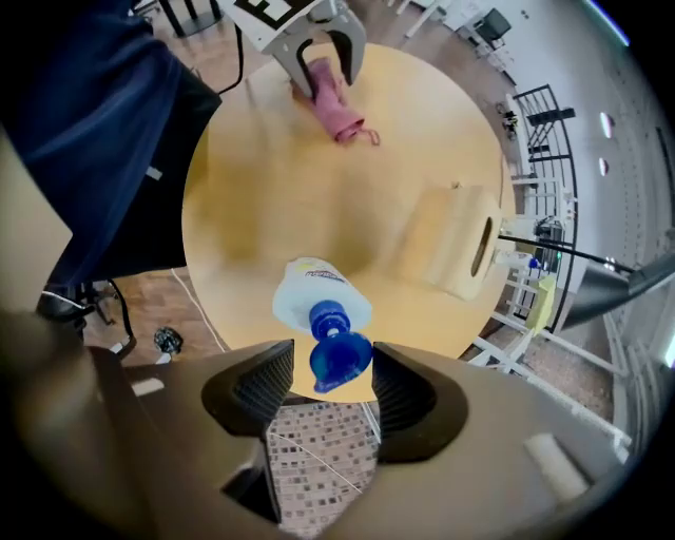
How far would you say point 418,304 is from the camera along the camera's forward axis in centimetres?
33.9

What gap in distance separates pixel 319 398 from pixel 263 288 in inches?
12.39

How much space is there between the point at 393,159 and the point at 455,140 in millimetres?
219

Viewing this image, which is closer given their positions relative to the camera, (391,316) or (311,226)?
(311,226)

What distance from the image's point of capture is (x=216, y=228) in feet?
0.714

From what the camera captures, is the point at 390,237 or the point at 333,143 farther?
the point at 390,237

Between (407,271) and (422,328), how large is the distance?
6.79 inches

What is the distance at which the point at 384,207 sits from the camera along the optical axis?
0.898 ft

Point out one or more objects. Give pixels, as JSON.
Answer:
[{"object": "cloth", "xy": [338, 104]}, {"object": "blue pump", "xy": [334, 353]}]

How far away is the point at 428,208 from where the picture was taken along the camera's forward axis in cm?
29.6

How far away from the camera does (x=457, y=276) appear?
0.825 feet

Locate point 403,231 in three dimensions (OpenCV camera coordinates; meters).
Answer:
(0.134, -0.064, 0.292)

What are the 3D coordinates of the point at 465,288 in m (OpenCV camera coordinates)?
(0.256, 0.046, 0.258)

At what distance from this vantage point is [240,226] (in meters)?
0.227

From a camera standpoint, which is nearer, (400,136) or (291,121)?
(291,121)

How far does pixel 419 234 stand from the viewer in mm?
302

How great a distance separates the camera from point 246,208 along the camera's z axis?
223mm

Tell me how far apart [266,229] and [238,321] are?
0.171 m
